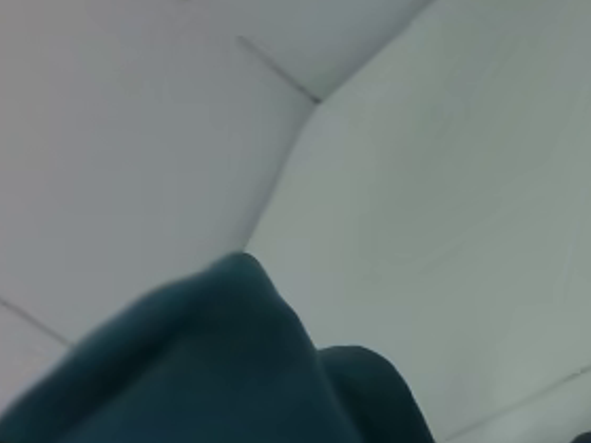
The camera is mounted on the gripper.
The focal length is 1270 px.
Range to pixel 243,220? (Unit: cm) Roughly is fine. Don't use digits. -> One hundred twenty-four centimetres.
In the actual world, pixel 243,220 is how far from pixel 427,311? (Unit: cm) Roughly is fine. Don't use digits. -> Fifty-two centimetres.
which one closer to camera, pixel 427,311 or pixel 475,412? -> Pixel 475,412.
